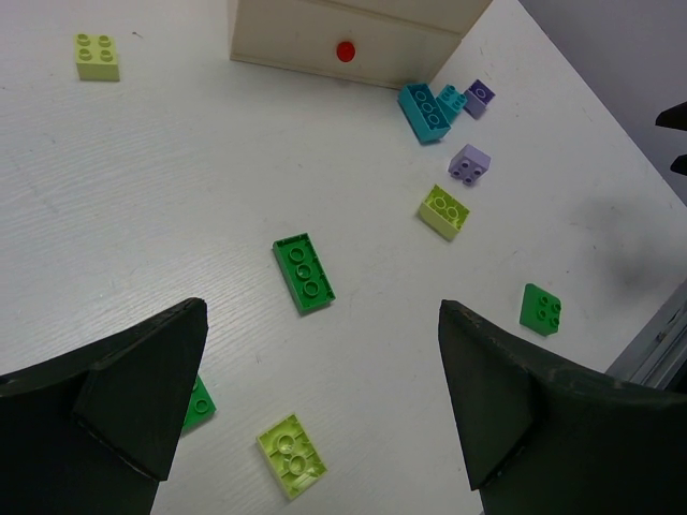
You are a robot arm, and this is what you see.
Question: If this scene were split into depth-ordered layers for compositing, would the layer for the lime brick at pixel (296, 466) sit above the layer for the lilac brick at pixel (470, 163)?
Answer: yes

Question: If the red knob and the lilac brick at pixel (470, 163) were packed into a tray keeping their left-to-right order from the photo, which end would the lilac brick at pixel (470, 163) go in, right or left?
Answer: right

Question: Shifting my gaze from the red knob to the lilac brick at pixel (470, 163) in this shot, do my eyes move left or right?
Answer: right

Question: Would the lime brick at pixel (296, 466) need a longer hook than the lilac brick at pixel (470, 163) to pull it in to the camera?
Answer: no

